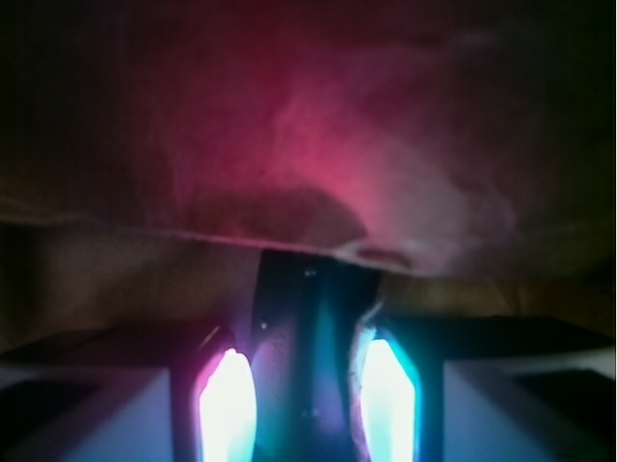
How far is the plastic pickle @ [314, 318] to pixel [318, 84]? Round it. Tell me briefly. roughly 2in
depth of the plastic pickle @ [314, 318]
Round it. Answer in a sentence. It's 3in away.
camera to pixel [373, 256] distance pls
Round it. Answer in a sentence. It's about 3in away.
How far is pixel [363, 126] to pixel [223, 310]? Round it. Answer in a sentence. I'd say 2in.
